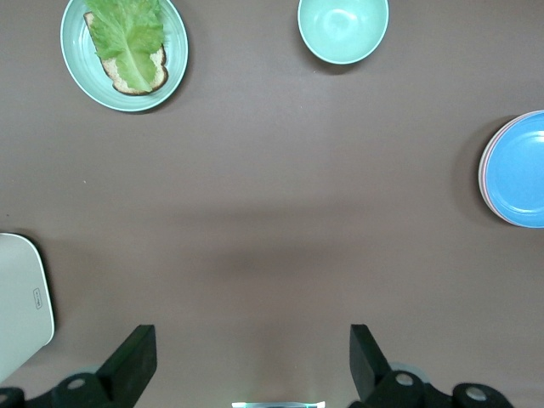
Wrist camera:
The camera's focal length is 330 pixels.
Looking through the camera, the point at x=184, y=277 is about 0.626 metres away.
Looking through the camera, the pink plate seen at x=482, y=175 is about 0.566 metres away.
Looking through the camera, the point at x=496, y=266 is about 0.622 metres away.
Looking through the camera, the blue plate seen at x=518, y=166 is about 0.572 metres away.
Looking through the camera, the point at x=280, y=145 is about 0.574 metres away.
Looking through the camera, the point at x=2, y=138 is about 0.569 metres away.
